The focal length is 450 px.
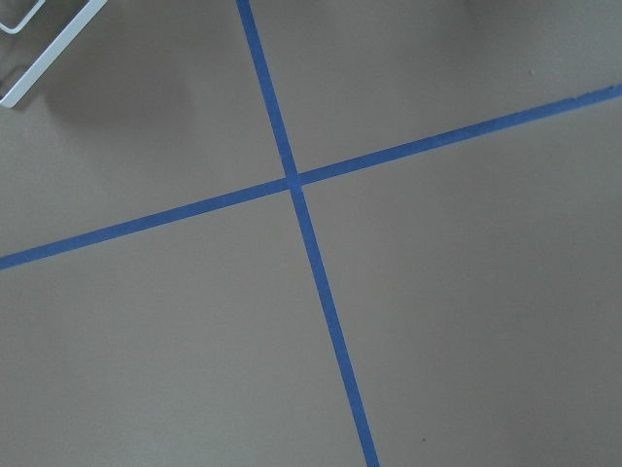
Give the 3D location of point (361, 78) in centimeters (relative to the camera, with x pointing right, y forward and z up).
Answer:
(4.0, 36.6, 12.8)

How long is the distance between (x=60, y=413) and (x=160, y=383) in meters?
0.088

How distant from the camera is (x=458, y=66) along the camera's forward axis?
364 millimetres

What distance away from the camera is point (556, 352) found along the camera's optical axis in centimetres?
36.7

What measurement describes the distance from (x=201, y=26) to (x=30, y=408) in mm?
344

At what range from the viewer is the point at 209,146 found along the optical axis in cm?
36.8

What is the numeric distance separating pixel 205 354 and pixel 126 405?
0.256ft

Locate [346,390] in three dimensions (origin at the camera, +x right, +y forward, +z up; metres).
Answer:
(0.029, 0.370, -0.126)

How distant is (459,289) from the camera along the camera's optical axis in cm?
36.7

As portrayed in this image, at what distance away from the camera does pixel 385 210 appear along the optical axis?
36.7 centimetres

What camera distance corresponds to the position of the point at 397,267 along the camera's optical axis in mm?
368

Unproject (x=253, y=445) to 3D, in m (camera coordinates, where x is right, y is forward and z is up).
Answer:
(-0.048, 0.372, -0.172)

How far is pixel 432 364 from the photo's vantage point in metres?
0.369

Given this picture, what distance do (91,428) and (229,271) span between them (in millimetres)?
174

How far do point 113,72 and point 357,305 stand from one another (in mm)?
274

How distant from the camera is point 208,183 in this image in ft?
1.208

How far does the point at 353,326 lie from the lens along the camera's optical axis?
1.211 ft

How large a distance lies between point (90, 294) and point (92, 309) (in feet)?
0.042
